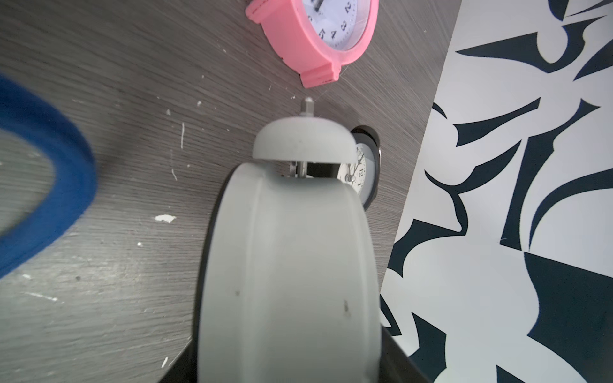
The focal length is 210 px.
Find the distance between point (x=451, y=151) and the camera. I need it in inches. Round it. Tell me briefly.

That's 16 inches.

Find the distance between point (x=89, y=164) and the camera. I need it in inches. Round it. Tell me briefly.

That's 5 inches.

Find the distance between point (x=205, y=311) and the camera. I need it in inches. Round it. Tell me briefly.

That's 2 inches.

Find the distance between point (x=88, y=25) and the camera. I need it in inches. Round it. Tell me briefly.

That's 4 inches.

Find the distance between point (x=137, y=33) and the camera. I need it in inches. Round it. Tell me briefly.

That's 5 inches.

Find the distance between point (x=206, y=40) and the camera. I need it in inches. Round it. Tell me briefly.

That's 6 inches.

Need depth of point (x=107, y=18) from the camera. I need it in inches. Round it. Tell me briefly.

It's 5 inches away.

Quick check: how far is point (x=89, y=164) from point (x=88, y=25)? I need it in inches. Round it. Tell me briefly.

Roughly 3 inches.

